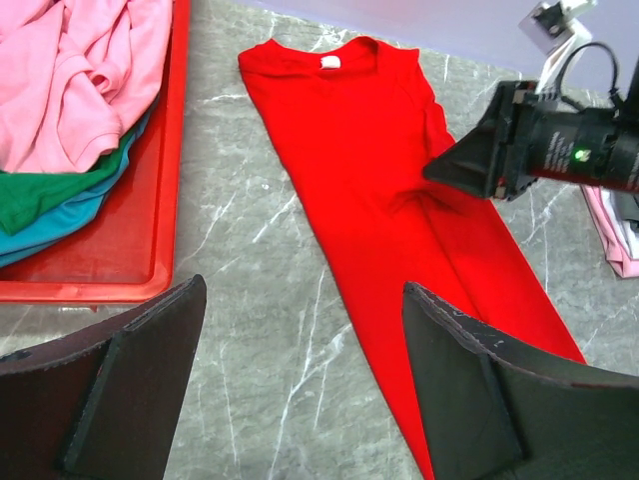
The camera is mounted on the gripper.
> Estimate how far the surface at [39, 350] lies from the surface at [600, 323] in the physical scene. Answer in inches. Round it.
about 24 in
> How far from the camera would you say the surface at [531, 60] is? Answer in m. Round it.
about 0.65 m
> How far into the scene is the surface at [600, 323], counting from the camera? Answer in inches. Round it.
about 20 in
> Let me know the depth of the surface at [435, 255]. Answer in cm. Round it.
about 46 cm
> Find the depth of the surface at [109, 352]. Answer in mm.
about 83 mm
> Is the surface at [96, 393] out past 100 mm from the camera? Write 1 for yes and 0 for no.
0
